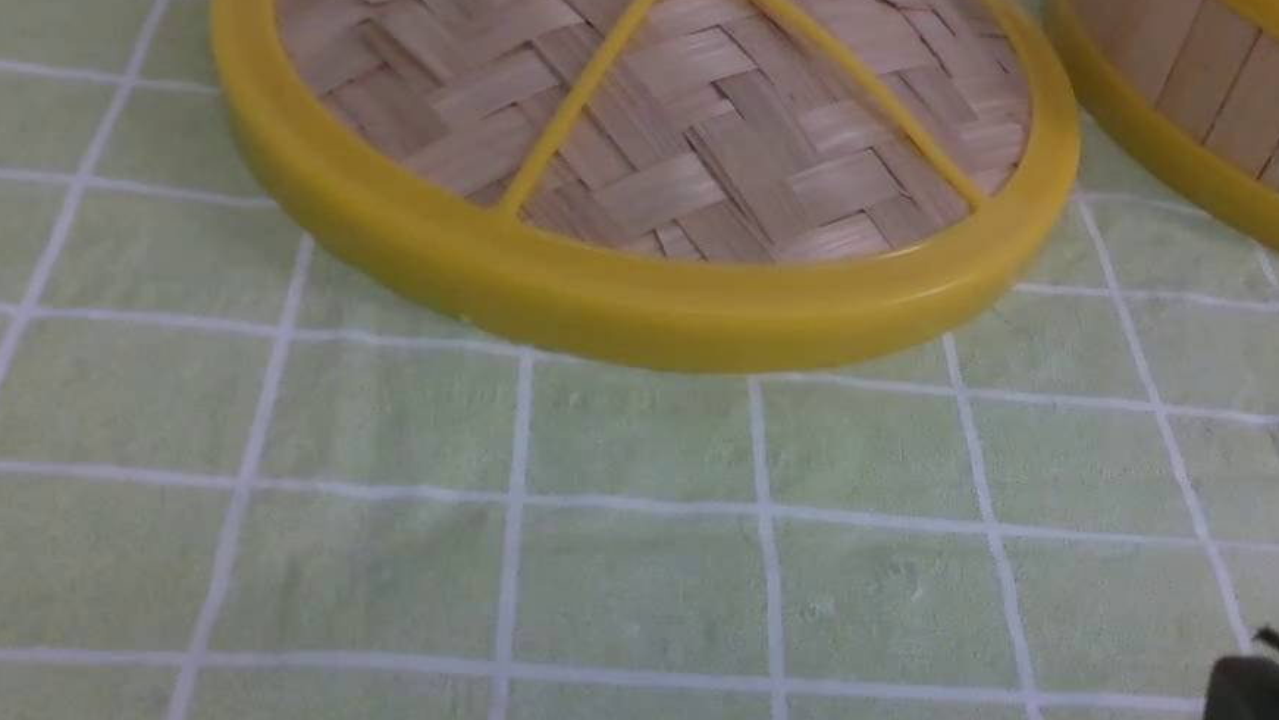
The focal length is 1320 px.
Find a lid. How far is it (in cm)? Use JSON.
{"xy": [786, 128], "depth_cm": 30.3}
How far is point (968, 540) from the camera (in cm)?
26.4
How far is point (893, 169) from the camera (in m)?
0.309
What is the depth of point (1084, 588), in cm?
26.2
